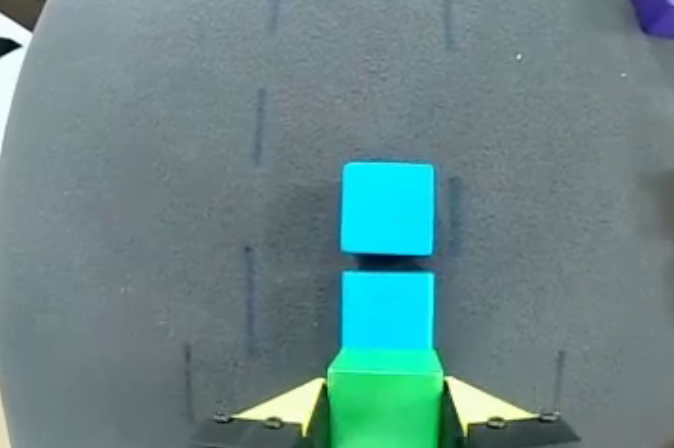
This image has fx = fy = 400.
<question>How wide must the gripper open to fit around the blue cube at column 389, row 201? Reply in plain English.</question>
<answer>The blue cube at column 389, row 201 is roughly 3.0 centimetres across.</answer>
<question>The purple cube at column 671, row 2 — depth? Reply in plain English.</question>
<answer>By my estimate, the purple cube at column 671, row 2 is 12.8 centimetres from the camera.</answer>
